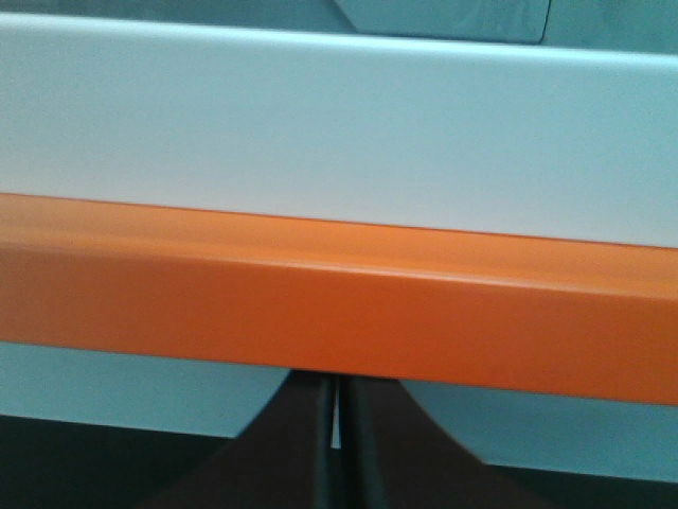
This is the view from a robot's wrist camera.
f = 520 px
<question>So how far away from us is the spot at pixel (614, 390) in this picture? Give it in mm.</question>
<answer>About 91 mm from the camera.</answer>
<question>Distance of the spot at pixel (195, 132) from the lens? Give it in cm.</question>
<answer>About 10.6 cm.</answer>
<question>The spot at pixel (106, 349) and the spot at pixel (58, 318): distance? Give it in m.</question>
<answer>0.010 m</answer>
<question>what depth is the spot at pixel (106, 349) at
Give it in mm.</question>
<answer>95 mm or so.</answer>
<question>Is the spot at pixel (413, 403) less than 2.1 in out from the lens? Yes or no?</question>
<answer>No</answer>
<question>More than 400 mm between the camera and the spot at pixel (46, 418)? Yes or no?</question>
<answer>No</answer>
